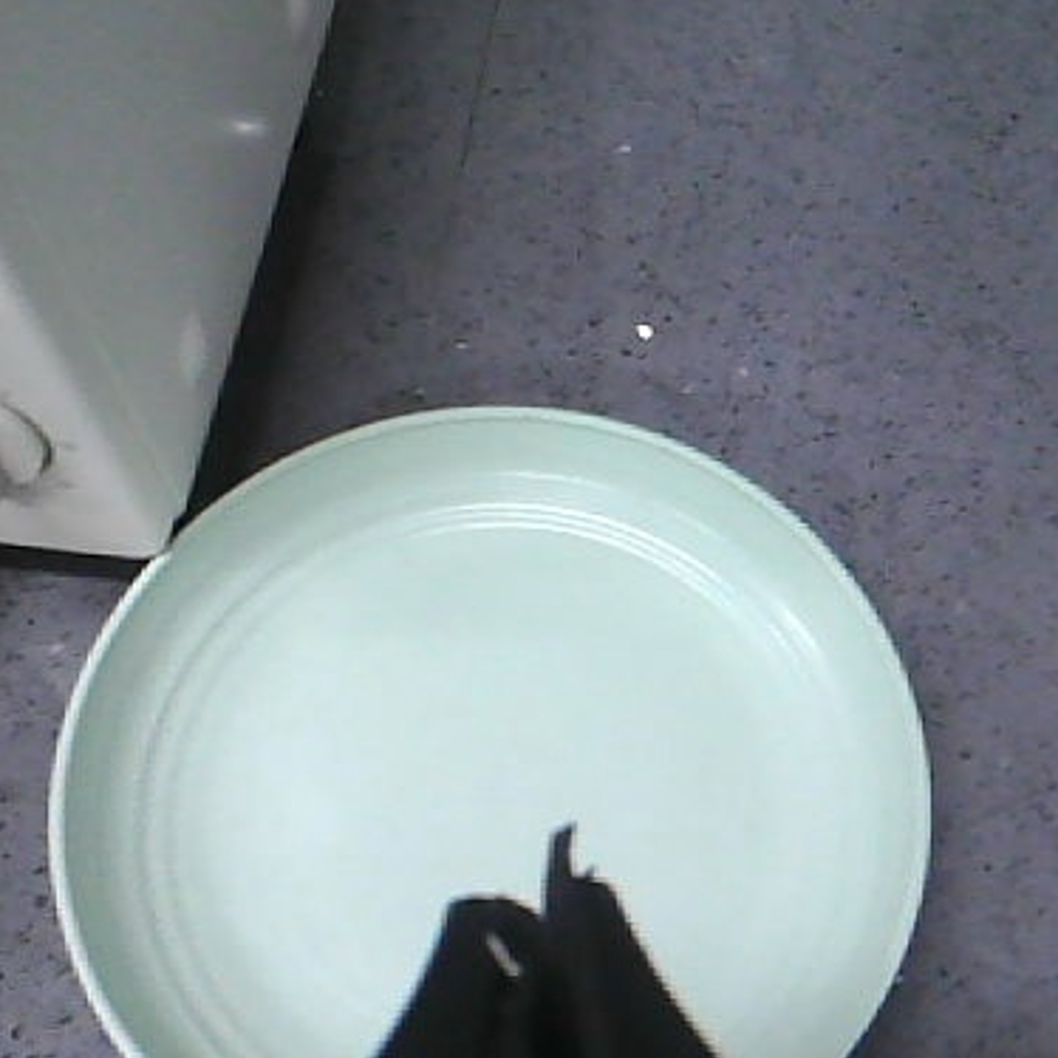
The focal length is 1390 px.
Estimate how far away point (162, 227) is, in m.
0.308
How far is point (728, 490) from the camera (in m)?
0.346
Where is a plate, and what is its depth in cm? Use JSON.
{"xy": [465, 635], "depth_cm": 35.5}
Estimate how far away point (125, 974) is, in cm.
30.2
